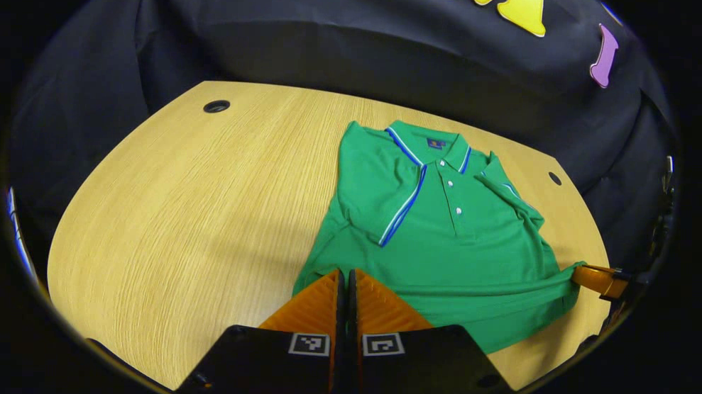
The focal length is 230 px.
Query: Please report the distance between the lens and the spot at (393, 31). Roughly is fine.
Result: Roughly 13 inches from the viewpoint.
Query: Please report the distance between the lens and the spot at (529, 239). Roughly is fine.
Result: Roughly 10 inches from the viewpoint.
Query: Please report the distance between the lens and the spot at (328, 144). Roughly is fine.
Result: Roughly 12 inches from the viewpoint.
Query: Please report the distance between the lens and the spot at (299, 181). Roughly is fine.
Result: Roughly 10 inches from the viewpoint.
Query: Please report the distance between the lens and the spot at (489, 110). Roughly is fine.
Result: Roughly 17 inches from the viewpoint.
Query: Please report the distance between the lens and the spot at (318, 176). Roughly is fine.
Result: Roughly 11 inches from the viewpoint.
